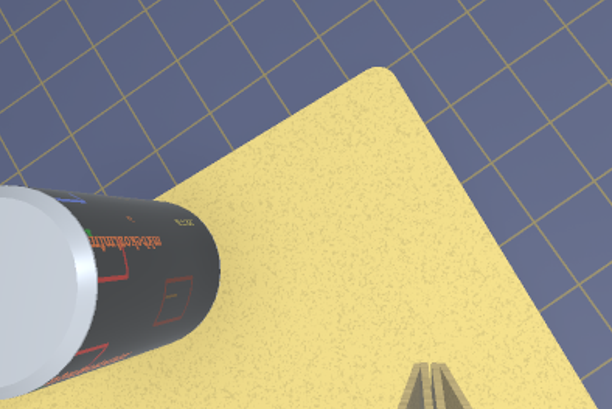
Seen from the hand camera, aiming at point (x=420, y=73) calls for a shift up.
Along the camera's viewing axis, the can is 22.9 centimetres out.
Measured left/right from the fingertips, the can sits 11.1 centimetres left.
